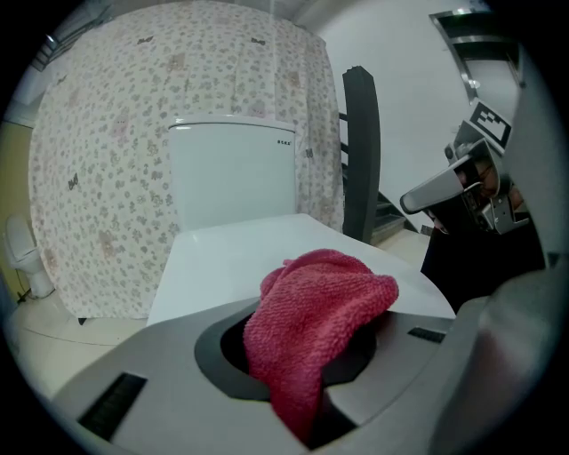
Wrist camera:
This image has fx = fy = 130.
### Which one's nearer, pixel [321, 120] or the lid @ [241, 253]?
The lid @ [241, 253]

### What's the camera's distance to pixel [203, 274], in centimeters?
~16.8 centimeters

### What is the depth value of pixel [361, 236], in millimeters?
~777 millimeters

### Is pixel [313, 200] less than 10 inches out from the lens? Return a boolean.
False

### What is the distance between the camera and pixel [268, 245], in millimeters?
~241 millimeters

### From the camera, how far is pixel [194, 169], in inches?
~10.5 inches

